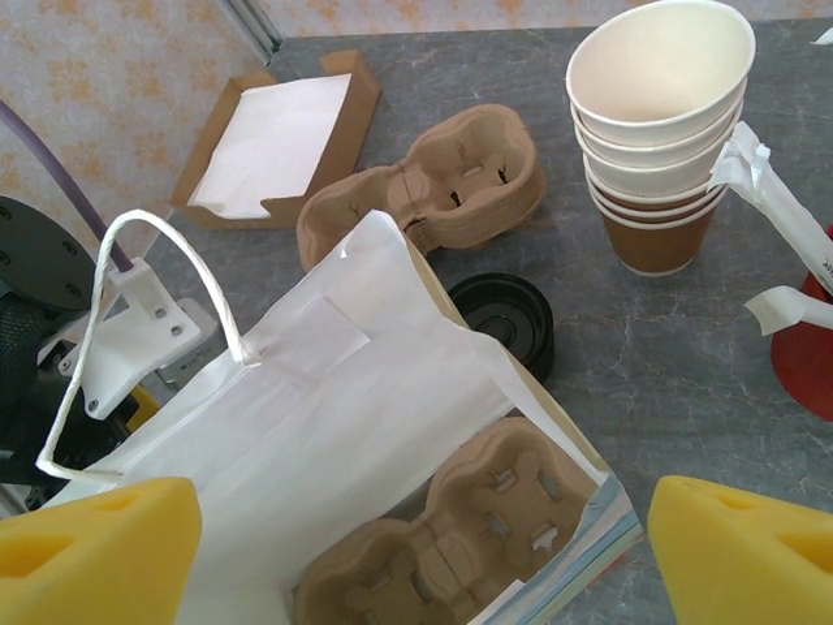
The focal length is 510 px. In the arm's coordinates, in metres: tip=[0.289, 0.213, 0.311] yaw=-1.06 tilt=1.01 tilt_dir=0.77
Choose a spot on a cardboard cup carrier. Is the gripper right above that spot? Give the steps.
Cardboard cup carrier: pixel (456, 534)
Where the gripper would land: (596, 561)
Error right in the picture ≈ -0.079 m
Error up in the picture ≈ 0.016 m
Picture right, in the arm's axes = (cos(yaw), sin(yaw)) = (cos(-1.06), sin(-1.06)) = (0.489, -0.872)
Picture up, in the arm's axes = (-sin(yaw), cos(yaw)) = (0.872, 0.489)
Move = error right · picture right + error up · picture up = -0.079 · (0.489, -0.872) + 0.016 · (0.872, 0.489) = (-0.025, 0.077) m
Goal = tip + move = (0.289, 0.213) + (-0.025, 0.077) = (0.264, 0.290) m
Length of the move = √((-0.025)² + 0.077²) = 0.081 m
Lined up (within 0.02 m)? 0.081 ≥ 0.02, so no
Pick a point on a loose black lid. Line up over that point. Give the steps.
Loose black lid: pixel (505, 319)
Where the gripper would land: (596, 561)
Error right in the picture ≈ -0.036 m
Error up in the picture ≈ 0.166 m
Picture right, in the arm's axes = (cos(yaw), sin(yaw)) = (cos(-1.06), sin(-1.06)) = (0.489, -0.872)
Picture up, in the arm's axes = (-sin(yaw), cos(yaw)) = (0.872, 0.489)
Move = error right · picture right + error up · picture up = -0.036 · (0.489, -0.872) + 0.166 · (0.872, 0.489) = (0.127, 0.113) m
Goal = tip + move = (0.289, 0.213) + (0.127, 0.113) = (0.416, 0.326) m
Length of the move = √(0.127² + 0.113²) = 0.170 m
Lined up to begin with (within 0.02 m)? 0.170 ≥ 0.02, so no
